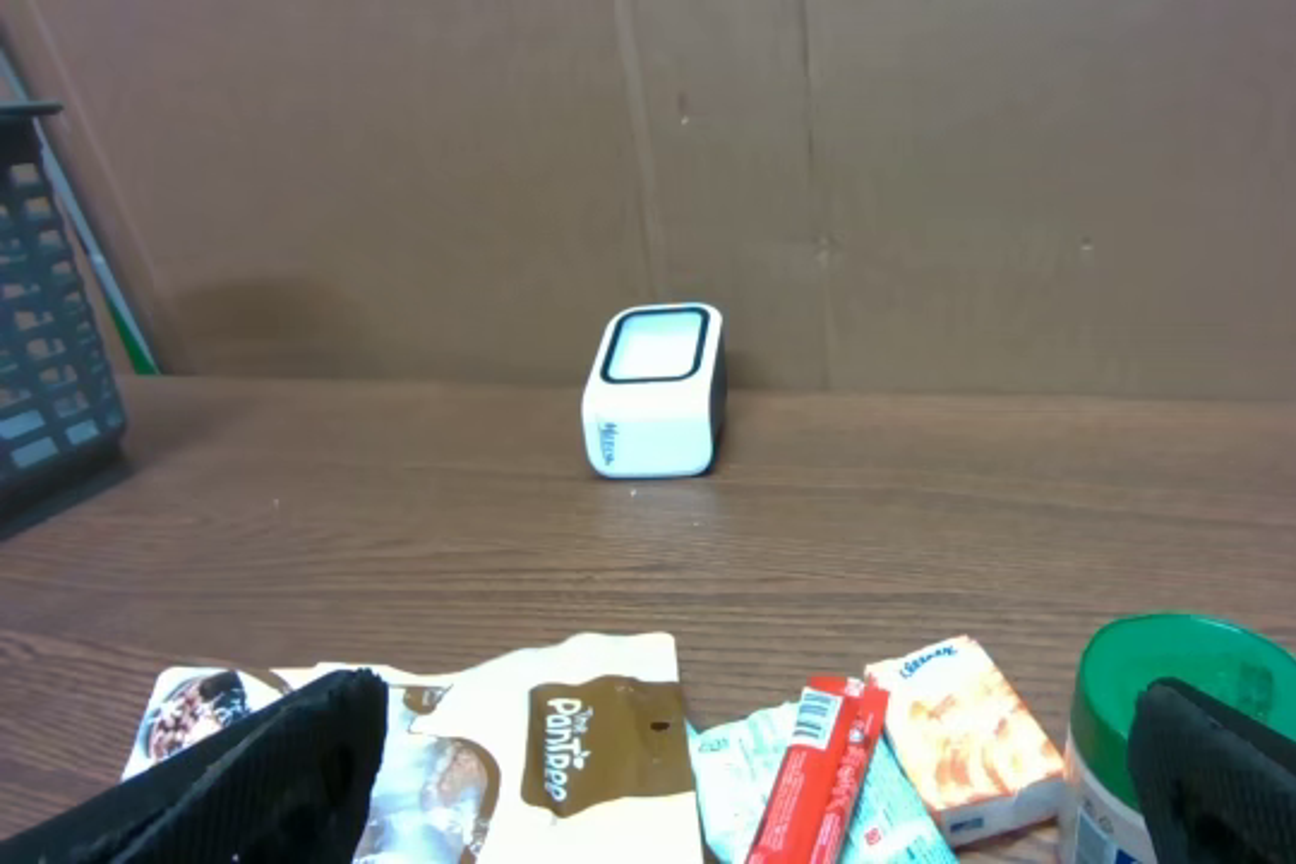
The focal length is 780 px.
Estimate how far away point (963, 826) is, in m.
0.266
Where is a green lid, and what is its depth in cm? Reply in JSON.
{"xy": [1196, 649], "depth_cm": 23.1}
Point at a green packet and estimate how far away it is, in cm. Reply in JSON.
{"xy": [738, 752], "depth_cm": 29.4}
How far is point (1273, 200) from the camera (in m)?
0.502
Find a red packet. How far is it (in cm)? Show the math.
Location: (841, 718)
Opposite edges: (781, 764), (859, 790)
Apparent span = √((859 − 781)² + (790 − 764)²) = 82 px
True span ≈ 2.8 cm
Depth = focal length × true span / apparent span = 780 × 2.8 / 82 = 26.6 cm
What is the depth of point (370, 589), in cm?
45.5
